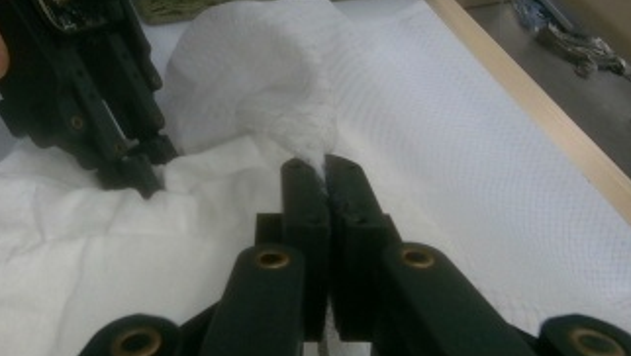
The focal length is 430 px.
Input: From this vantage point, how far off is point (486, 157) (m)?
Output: 0.371 meters
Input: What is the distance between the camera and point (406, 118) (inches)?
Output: 14.2 inches
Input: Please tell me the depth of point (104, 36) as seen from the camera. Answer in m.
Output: 0.187 meters
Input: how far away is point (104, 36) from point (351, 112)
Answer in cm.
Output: 19.8 centimeters
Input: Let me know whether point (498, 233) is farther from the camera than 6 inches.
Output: Yep
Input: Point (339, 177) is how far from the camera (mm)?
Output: 99 millimeters
